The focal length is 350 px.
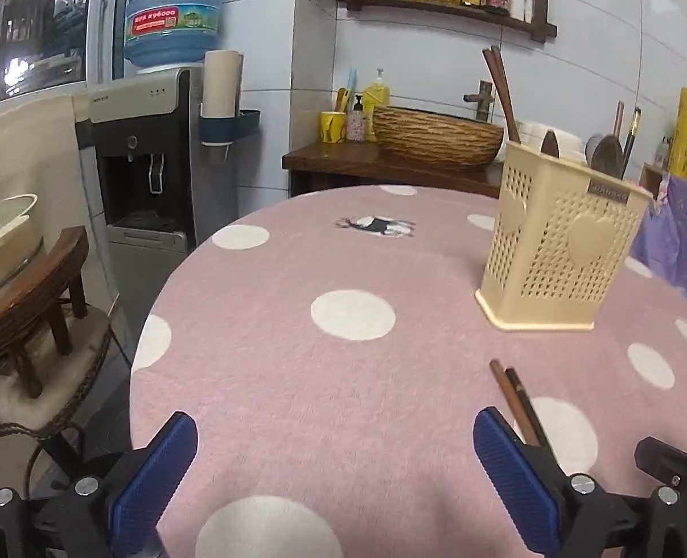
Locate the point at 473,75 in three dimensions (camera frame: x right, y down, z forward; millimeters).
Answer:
(462, -738, 1034)

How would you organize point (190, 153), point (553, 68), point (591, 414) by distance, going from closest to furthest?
point (591, 414) → point (190, 153) → point (553, 68)

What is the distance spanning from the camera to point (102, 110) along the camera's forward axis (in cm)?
65.4

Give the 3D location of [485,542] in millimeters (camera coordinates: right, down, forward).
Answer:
(74, 130, 128)

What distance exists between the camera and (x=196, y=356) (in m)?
0.233

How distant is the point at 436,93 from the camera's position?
110.0 cm

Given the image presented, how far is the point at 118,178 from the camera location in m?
0.778

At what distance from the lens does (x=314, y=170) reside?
87.7 cm

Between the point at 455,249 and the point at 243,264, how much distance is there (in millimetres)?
255

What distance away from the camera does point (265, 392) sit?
8.30 inches

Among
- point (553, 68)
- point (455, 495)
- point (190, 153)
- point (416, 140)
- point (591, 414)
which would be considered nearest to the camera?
point (455, 495)

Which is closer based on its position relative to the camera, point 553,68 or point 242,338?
point 242,338

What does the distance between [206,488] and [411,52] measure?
1327mm

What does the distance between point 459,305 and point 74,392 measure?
0.457 m

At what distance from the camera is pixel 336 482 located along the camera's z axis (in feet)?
0.525

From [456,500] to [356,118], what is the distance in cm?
113.4

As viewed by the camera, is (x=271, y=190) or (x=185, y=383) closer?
(x=185, y=383)

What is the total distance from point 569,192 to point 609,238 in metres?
0.070

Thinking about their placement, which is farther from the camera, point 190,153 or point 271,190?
point 271,190

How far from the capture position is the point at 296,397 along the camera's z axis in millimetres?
210

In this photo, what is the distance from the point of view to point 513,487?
0.074m

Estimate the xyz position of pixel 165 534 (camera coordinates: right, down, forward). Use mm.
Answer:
(-88, 123, 120)

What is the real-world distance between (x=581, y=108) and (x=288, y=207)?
3.956ft
